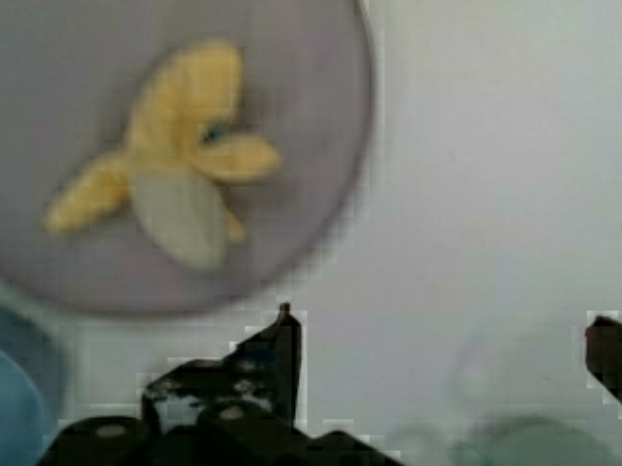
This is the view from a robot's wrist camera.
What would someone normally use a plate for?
holding or serving food
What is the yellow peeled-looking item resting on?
a greyish-purple round plate
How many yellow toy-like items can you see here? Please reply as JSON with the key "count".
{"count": 1}
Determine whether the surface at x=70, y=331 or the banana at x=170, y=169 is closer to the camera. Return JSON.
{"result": "banana at x=170, y=169"}
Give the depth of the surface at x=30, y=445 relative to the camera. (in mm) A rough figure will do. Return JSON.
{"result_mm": 341}
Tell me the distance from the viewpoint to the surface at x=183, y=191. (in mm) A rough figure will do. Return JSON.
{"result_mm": 296}
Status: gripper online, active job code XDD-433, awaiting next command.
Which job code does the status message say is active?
XDD-433
